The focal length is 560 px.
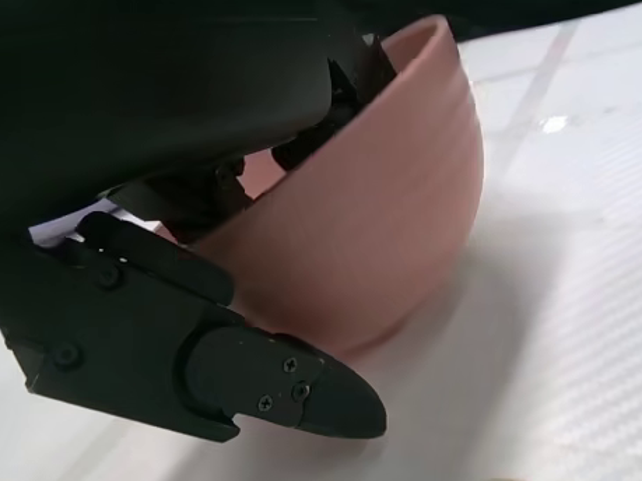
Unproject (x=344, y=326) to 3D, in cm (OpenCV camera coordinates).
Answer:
(0.6, 2.1, 13.4)

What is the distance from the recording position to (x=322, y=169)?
113 mm

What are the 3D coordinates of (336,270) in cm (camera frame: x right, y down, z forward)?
(0.3, 0.7, 12.3)

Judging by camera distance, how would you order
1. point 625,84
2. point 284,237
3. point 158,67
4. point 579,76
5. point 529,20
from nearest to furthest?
point 158,67 < point 284,237 < point 625,84 < point 579,76 < point 529,20

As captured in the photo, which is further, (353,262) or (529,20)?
(529,20)

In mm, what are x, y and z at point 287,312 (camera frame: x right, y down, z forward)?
(-8, 17, 127)

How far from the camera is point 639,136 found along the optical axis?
0.217 metres

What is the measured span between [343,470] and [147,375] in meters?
0.068

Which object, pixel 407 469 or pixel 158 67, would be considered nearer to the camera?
pixel 158 67

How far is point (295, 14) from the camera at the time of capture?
0.261ft

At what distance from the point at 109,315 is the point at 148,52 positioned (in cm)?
4.0

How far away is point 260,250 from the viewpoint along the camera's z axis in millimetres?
117

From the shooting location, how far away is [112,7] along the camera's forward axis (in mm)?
62

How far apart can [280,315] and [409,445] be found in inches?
1.80

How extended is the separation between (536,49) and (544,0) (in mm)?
424

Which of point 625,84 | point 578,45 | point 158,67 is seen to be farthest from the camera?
point 578,45

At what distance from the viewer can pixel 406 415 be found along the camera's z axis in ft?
0.466

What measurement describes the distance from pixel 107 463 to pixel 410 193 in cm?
13.0

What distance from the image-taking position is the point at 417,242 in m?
0.130

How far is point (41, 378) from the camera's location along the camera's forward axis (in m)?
0.077

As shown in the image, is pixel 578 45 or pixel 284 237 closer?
pixel 284 237

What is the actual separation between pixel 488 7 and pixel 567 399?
29.72 inches

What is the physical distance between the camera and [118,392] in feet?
0.279
